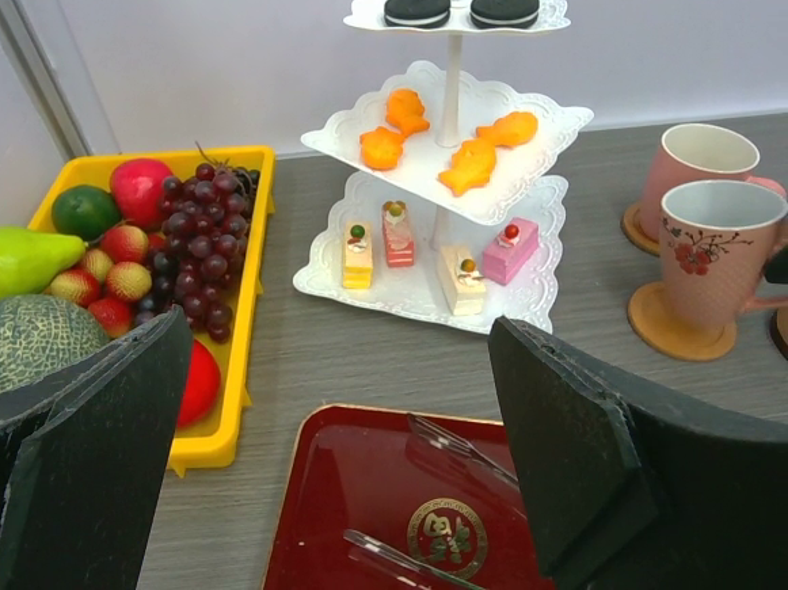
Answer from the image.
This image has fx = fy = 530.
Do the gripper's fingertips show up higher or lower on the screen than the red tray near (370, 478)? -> higher
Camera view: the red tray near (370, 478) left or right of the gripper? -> right
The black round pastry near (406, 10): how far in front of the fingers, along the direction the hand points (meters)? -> roughly 0.284 meters
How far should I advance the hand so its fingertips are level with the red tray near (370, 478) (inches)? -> roughly 2.1 inches
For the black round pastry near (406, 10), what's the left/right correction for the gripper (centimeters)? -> right by 4.0 centimeters
